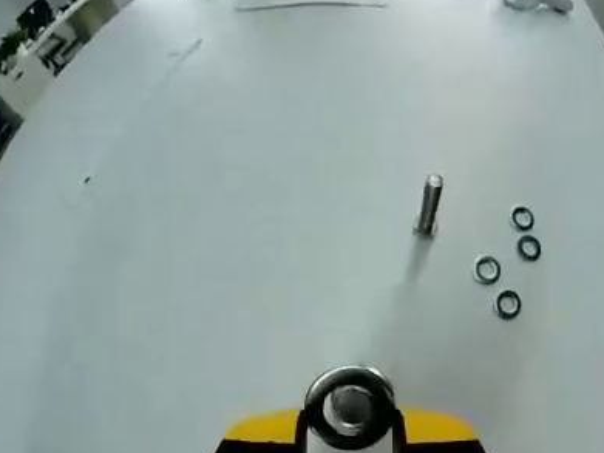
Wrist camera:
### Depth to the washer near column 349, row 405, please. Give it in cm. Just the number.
11.7

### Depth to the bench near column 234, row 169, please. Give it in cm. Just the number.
27.8

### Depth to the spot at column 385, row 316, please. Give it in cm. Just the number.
19.3

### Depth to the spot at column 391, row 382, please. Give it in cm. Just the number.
17.4

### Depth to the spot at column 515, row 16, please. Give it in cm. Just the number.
30.8

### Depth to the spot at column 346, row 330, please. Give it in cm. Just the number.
19.6

